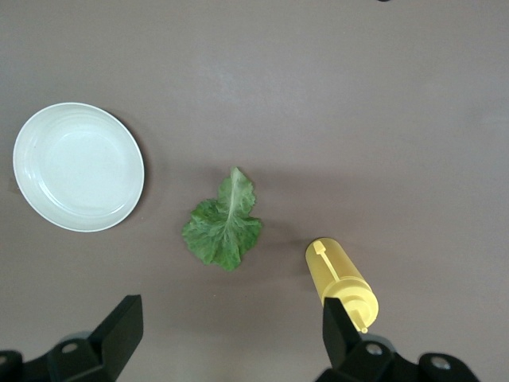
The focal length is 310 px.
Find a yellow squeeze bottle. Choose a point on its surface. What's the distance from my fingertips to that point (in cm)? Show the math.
Where the fingertips would meet: at (236, 304), depth ≈ 16.4 cm
Yellow squeeze bottle: at (336, 278), depth ≈ 37.6 cm
Ahead = object depth - fingertip depth = 37.6 - 16.4 = 21.2 cm
Right of the fingertips ≈ 10.9 cm
Down from the fingertips ≈ 4.6 cm
Distance = √(ahead² + right² + down²) = √(21.2² + 10.9² + 4.6²) = 24.3 cm
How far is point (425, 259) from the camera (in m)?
0.520
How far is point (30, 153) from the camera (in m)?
0.470
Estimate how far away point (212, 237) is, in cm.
49.7
